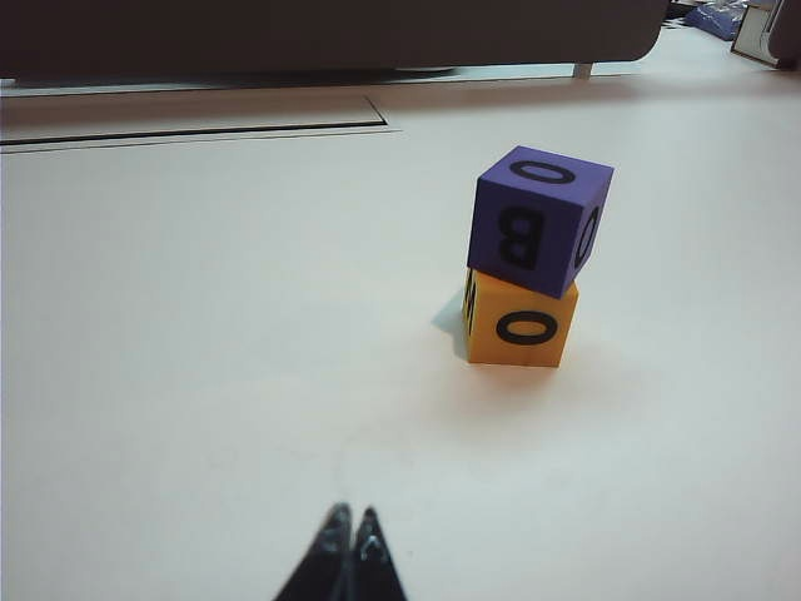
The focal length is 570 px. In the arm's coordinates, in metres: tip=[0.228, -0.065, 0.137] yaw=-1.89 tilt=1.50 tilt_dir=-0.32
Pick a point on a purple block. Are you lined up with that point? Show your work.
Purple block: at (540, 219)
Where the gripper would land if lowered vertically: below the picture
Error right in the picture ≈ 0.067 m
Error up in the picture ≈ 0.181 m
Picture right, in the arm's axes = (cos(yaw), sin(yaw)) = (cos(-1.89), sin(-1.89)) = (-0.314, -0.949)
Picture up, in the arm's axes = (-sin(yaw), cos(yaw)) = (0.949, -0.314)
Move = error right × picture right + error up × picture up = 0.067 × (-0.314, -0.949) + 0.181 × (0.949, -0.314) = (0.151, -0.120) m
Goal = tip + move = (0.228, -0.065) + (0.151, -0.120) = (0.379, -0.185) m
Length of the move = √(0.151² + (-0.120)²) = 0.193 m
Lined up (within 0.02 m)? 0.193 ≥ 0.02, so no
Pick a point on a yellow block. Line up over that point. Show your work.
Yellow block: at (518, 322)
Where the gripper would land if lowered vertically: below the picture
Error right in the picture ≈ 0.064 m
Error up in the picture ≈ 0.181 m
Picture right, in the arm's axes = (cos(yaw), sin(yaw)) = (cos(-1.89), sin(-1.89)) = (-0.314, -0.949)
Picture up, in the arm's axes = (-sin(yaw), cos(yaw)) = (0.949, -0.314)
Move = error right × picture right + error up × picture up = 0.064 × (-0.314, -0.949) + 0.181 × (0.949, -0.314) = (0.152, -0.118) m
Goal = tip + move = (0.228, -0.065) + (0.152, -0.118) = (0.380, -0.183) m
Length of the move = √(0.152² + (-0.118)²) = 0.192 m
Lined up before the move (within 0.02 m)? 0.192 ≥ 0.02, so no
